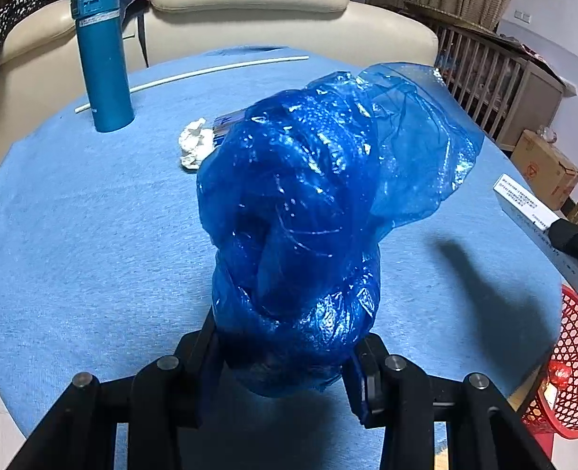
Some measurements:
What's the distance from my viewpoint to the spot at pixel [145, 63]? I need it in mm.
about 610 millimetres
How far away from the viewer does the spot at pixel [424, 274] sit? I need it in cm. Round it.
about 23 centimetres
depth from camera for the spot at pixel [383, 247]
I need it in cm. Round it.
about 24 centimetres
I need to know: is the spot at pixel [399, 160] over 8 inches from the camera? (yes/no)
no
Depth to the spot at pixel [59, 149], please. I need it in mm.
about 305 millimetres
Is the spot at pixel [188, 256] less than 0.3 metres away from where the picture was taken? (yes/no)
yes
